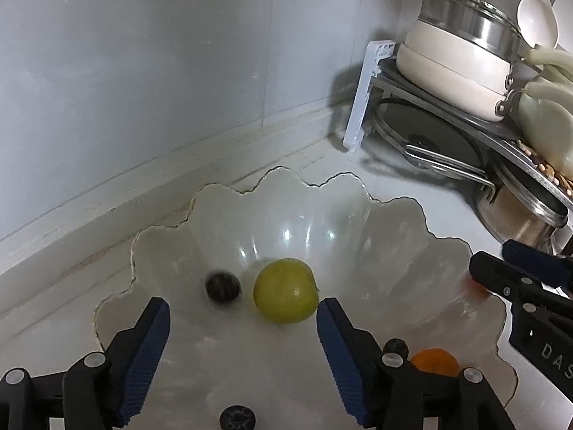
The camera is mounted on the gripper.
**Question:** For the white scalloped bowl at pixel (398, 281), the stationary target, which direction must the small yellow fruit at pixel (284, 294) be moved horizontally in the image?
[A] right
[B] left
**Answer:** [A]

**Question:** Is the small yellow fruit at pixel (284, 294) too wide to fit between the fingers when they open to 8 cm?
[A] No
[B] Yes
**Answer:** [A]

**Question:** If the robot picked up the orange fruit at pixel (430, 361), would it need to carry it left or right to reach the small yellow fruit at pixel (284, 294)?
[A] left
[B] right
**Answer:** [A]

